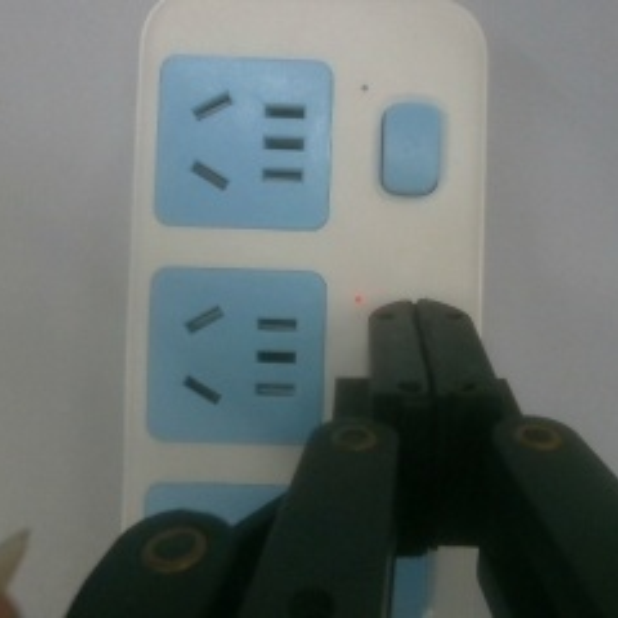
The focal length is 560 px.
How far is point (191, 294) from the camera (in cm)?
10.9
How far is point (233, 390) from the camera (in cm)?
10.9
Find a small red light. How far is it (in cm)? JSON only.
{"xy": [359, 299], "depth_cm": 11.0}
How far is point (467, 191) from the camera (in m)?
0.111
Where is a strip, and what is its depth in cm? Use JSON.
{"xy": [245, 258], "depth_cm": 11.0}
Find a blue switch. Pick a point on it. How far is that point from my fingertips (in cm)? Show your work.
Where the fingertips would meet: pixel (408, 341), depth ≈ 11.2 cm
Blue switch: pixel (413, 145), depth ≈ 11.0 cm
Ahead = object depth - fingertip depth = 11.0 - 11.2 = -0.2 cm
Right of the fingertips ≈ 0.1 cm
Down from the fingertips ≈ -3.9 cm
Total distance = √(ahead² + right² + down²) = √((-0.2)² + 0.1² + (-3.9)²) = 3.9 cm
